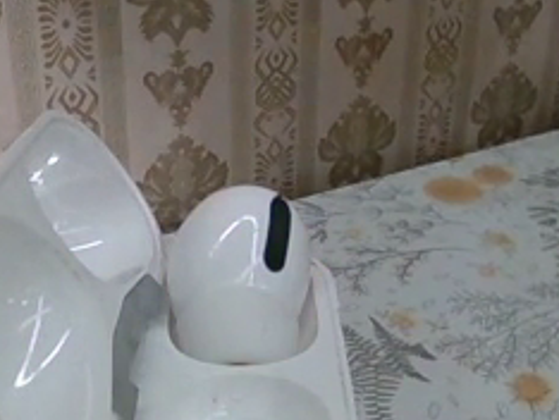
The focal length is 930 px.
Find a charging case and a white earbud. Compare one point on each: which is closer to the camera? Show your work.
Charging case: pixel (25, 402), depth: about 6.2 cm
White earbud: pixel (237, 270), depth: about 9.1 cm
Comparison: 6.2 < 9.1
Closer to the camera: charging case
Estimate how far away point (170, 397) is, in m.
0.076
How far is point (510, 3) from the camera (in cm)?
69.6
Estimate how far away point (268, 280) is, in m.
0.091
